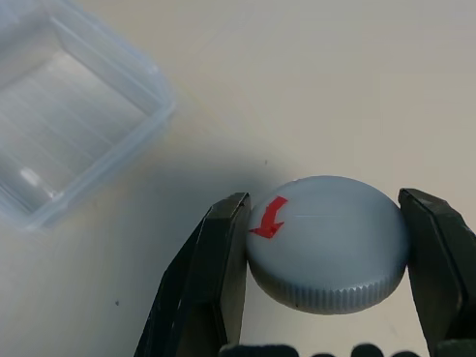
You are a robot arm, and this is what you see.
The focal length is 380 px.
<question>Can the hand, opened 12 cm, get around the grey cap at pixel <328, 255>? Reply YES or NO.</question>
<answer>YES</answer>
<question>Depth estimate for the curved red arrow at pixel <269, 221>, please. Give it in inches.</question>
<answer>Along the camera's viewing axis, the curved red arrow at pixel <269, 221> is 4.4 in out.</answer>
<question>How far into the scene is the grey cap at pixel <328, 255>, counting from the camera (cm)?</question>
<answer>The distance from the camera to the grey cap at pixel <328, 255> is 10.4 cm.</answer>
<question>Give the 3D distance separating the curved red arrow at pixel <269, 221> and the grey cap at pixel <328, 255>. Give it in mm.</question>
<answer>The real-world distance between the curved red arrow at pixel <269, 221> and the grey cap at pixel <328, 255> is approximately 21 mm.</answer>
